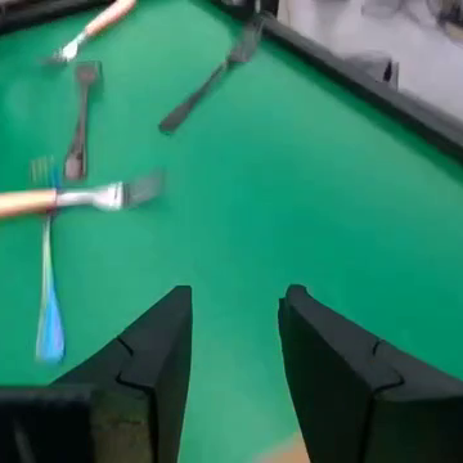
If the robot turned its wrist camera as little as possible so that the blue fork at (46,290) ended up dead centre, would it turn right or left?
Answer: left
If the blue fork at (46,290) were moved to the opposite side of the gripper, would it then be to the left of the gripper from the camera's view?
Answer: no
